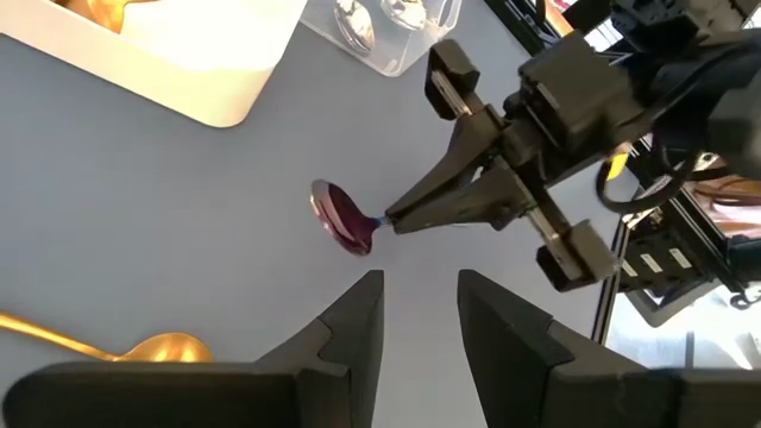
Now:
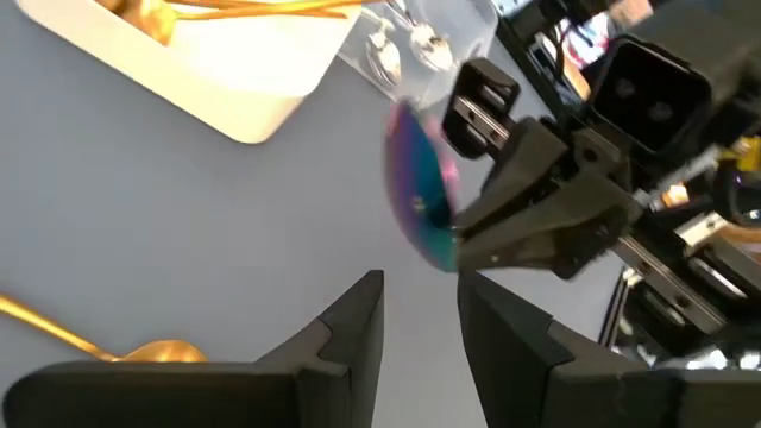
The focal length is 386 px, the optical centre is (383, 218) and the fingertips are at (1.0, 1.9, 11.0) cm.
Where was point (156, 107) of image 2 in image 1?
[122, 101]
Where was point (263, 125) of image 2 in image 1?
[235, 105]
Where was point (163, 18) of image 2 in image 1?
[112, 3]
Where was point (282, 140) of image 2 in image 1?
[256, 118]
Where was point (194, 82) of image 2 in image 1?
[155, 68]
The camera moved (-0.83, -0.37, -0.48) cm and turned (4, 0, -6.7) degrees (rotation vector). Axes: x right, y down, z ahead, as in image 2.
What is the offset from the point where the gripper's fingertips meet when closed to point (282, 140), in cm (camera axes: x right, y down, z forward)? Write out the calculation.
Same point in image 1: (256, 118)
Lens distortion: small, but there's too little parallax to triangulate reliably
Depth by eye: about 31.3 cm
Right of the camera = (x - centre x) * depth / focal length = (282 - 383) * 31.3 / 386 = -8.2 cm
Down from the camera = (y - centre y) * depth / focal length = (140 - 218) * 31.3 / 386 = -6.3 cm
Offset = (right, down, depth) - fingertips = (-8.2, -6.3, 31.3) - (1.0, 1.9, 11.0) = (-9.2, -8.2, 20.3) cm
Between the fingers? no
